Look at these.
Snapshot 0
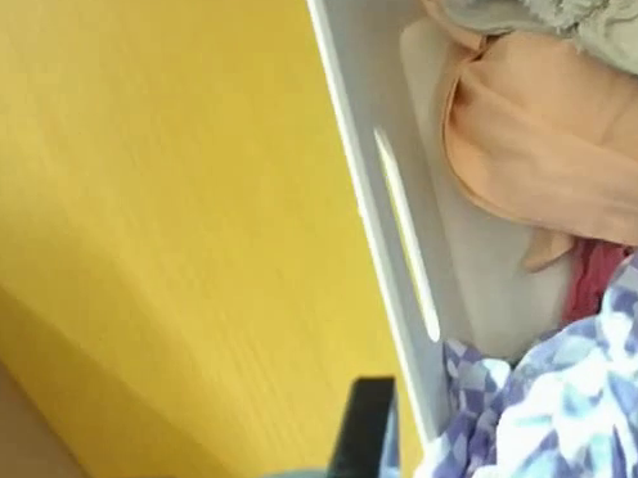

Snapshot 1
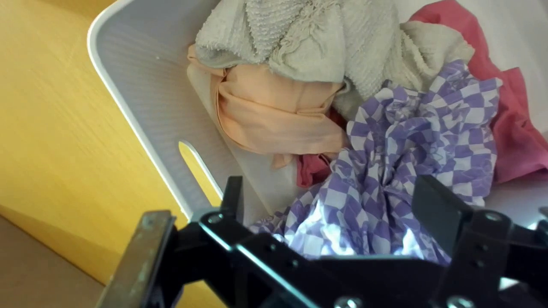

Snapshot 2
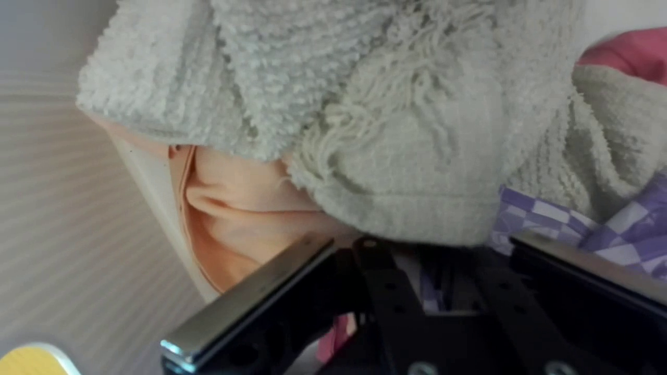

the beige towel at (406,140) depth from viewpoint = 10.8 cm
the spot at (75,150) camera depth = 18.4 cm
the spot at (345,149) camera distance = 11.2 cm
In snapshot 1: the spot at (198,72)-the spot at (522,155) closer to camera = the spot at (522,155)
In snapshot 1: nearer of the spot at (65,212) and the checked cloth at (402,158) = the checked cloth at (402,158)
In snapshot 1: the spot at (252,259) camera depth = 8.7 cm
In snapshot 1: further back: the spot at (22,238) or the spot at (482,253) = the spot at (22,238)
